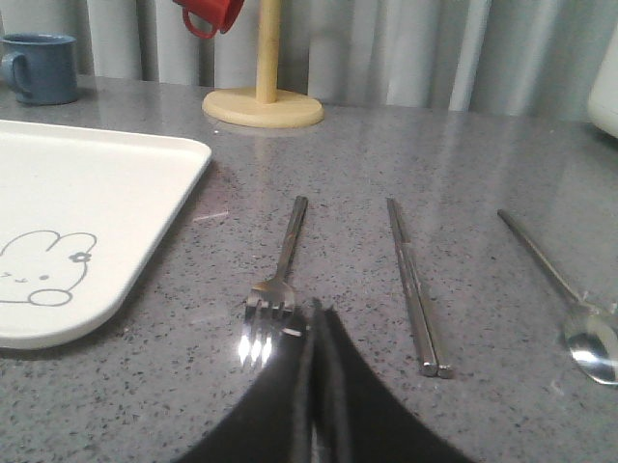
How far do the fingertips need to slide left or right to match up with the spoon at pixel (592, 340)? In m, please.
0.140 m to the right
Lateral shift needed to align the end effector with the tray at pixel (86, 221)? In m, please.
0.147 m to the left
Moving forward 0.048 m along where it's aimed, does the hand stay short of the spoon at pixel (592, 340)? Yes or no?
yes
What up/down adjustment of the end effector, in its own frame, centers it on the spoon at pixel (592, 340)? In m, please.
0.071 m down
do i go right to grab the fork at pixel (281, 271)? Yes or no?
no
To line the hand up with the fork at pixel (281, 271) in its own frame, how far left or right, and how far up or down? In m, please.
0.018 m to the left and 0.054 m down
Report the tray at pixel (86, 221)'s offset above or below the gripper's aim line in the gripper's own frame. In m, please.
0.039 m down
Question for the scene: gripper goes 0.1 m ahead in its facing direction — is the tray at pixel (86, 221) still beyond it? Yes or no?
yes
